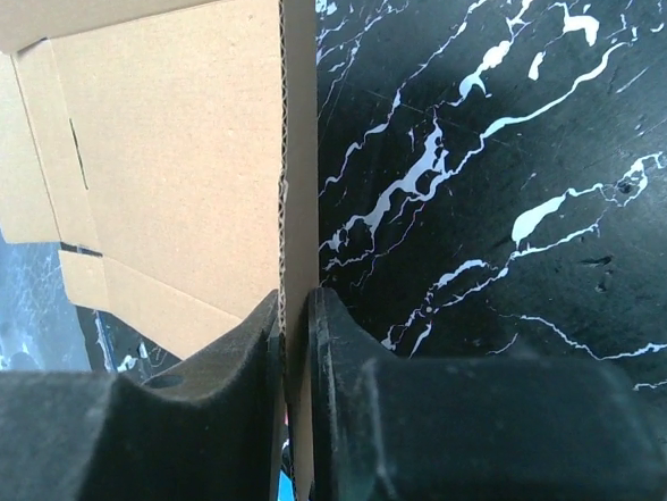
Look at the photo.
farther object (the point at 572,208 | the point at 48,247):
The point at 48,247
camera range to the point at 546,69:
18.5 cm
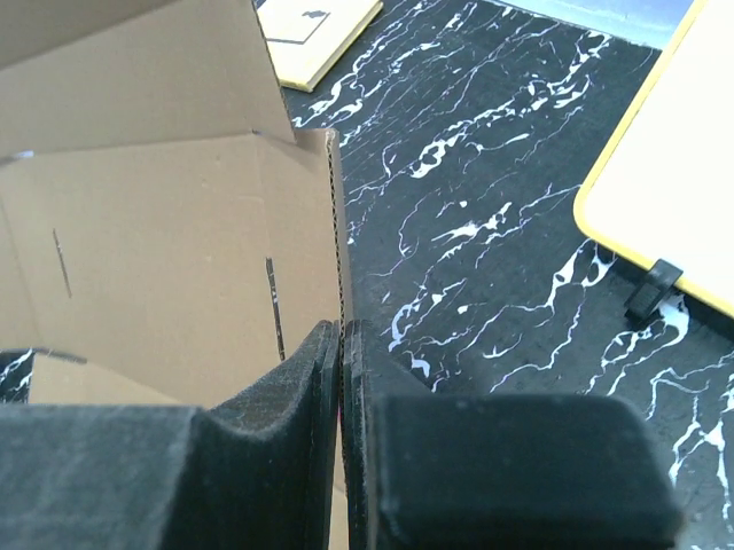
farther object (the point at 647,314 | the point at 585,156):
The point at 585,156
camera range to the point at 546,526:
3.3 cm
